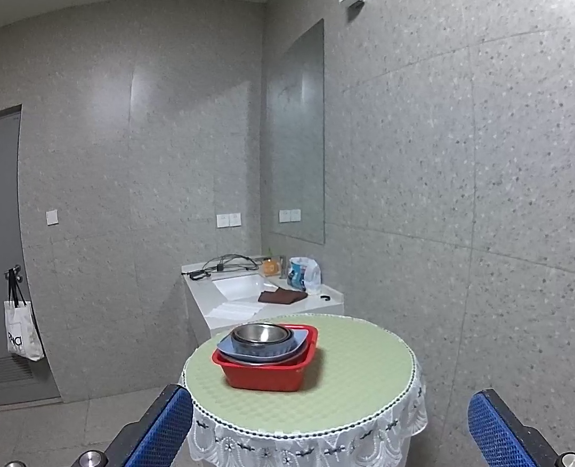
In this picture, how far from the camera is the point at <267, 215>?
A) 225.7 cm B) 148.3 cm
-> A)
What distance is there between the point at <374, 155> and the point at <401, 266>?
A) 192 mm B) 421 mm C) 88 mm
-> B)
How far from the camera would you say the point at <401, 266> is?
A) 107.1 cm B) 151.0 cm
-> A)
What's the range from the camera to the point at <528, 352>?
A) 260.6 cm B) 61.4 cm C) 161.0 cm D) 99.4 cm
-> B)
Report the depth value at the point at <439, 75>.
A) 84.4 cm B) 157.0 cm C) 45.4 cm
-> A)
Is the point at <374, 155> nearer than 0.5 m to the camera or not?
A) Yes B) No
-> B)
